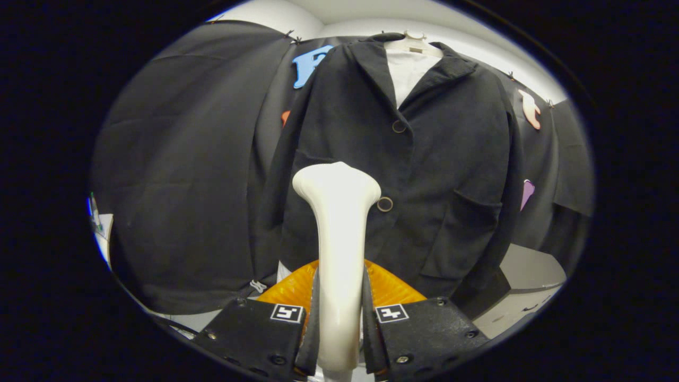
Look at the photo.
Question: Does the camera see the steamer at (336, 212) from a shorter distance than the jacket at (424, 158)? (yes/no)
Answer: Yes.

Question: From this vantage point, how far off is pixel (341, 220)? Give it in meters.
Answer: Roughly 0.129 meters.

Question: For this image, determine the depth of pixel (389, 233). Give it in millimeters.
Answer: Close to 226 millimeters.

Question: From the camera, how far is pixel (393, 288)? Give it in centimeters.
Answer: Pixel (393, 288) sits about 9.1 centimeters away.

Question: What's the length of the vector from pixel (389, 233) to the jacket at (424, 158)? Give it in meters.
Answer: I get 0.128 meters.

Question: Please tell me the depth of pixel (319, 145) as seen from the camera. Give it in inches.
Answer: Looks like 10.1 inches.

